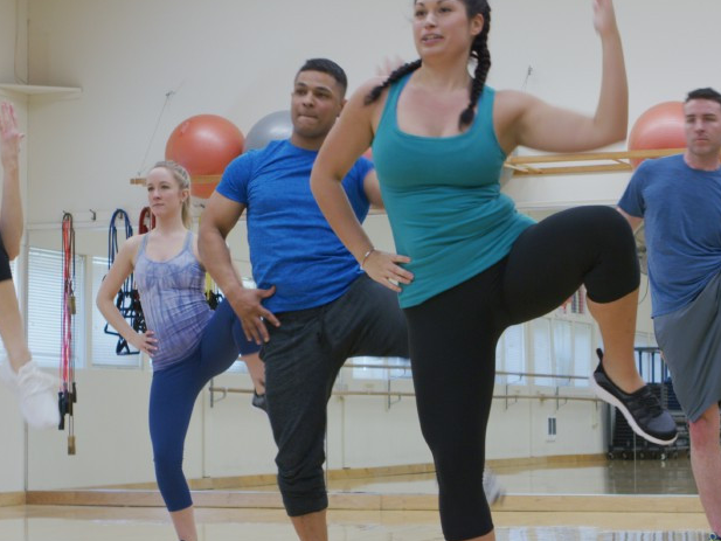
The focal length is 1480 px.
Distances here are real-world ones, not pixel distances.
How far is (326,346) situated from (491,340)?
1.11 meters

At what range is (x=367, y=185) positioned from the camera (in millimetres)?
4165

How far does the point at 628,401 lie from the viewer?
3.66 meters

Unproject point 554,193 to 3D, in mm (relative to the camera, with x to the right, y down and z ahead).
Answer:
(1313, -521, 9997)

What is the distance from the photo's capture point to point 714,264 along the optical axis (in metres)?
5.06

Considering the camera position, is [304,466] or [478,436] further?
[304,466]

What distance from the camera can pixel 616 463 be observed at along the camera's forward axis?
982cm

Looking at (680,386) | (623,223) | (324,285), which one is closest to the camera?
(623,223)

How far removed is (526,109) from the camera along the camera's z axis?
3.03 meters

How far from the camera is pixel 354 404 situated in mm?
10456

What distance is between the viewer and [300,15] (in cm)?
1084

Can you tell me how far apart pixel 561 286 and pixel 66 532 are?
5352mm

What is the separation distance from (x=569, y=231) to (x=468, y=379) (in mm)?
379

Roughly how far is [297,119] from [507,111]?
1306 mm

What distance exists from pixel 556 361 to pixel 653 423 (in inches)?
244

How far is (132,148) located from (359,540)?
5.34m

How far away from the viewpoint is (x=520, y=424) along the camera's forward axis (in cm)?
975

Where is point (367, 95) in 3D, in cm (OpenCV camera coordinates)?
(2, -38, 320)

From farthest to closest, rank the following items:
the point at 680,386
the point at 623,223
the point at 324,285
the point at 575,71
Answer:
the point at 575,71
the point at 680,386
the point at 324,285
the point at 623,223

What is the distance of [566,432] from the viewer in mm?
9939

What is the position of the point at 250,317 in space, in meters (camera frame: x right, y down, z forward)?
(-0.30, 0.13, 4.14)

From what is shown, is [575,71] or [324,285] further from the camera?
[575,71]

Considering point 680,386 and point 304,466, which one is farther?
point 680,386
